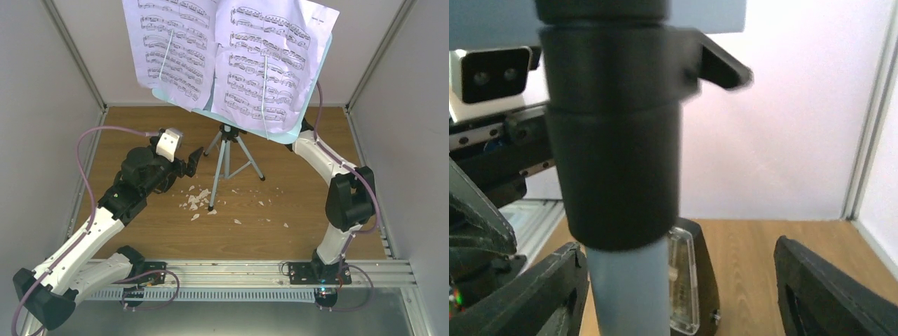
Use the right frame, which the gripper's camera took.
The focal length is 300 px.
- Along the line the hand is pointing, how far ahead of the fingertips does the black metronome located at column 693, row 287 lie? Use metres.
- The black metronome located at column 693, row 287 lies ahead of the gripper tips, along the gripper axis, by 0.196 m.
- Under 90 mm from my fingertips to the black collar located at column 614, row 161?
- Yes
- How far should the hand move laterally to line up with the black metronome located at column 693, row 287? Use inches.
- To be in line with the black metronome located at column 693, row 287, the fingertips should slide 0.6 in to the right.
